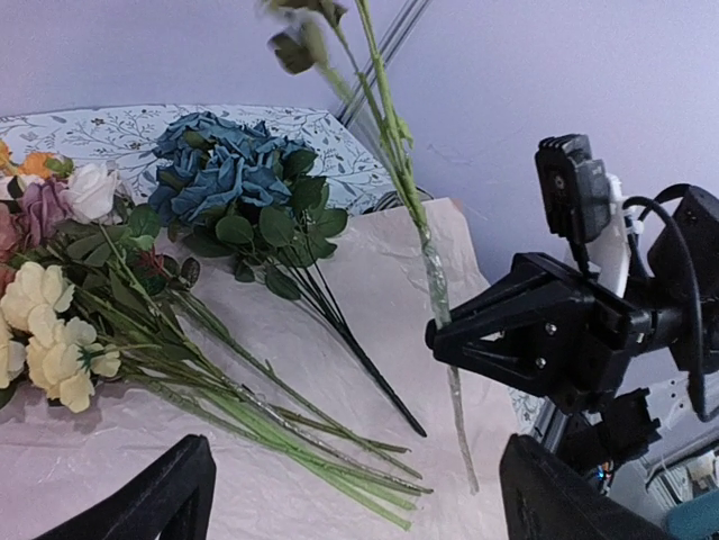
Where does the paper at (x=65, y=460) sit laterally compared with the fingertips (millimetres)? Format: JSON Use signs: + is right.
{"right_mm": -202}

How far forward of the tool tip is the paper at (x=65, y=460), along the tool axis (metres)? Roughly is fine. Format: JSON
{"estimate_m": 0.05}

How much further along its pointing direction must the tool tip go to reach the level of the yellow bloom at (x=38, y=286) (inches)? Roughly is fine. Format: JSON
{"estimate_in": 4}

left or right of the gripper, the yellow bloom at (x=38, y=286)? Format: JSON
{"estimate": "left"}

